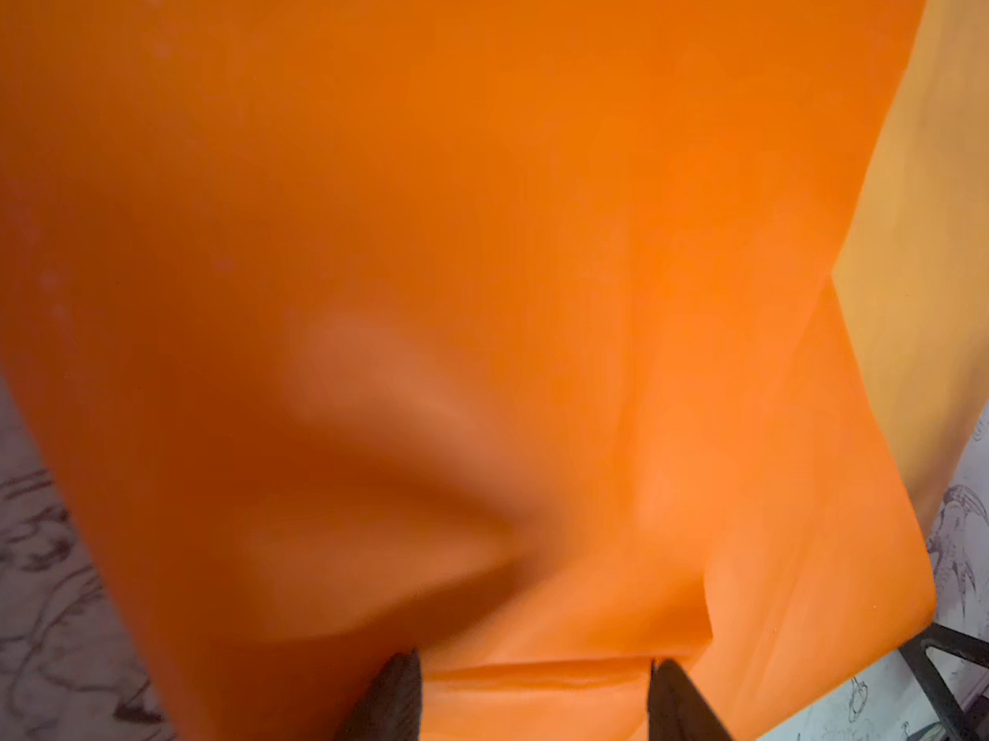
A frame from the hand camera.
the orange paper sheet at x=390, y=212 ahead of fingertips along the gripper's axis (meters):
0.017
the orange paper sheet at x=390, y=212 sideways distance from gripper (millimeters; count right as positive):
-19
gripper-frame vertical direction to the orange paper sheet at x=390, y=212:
up
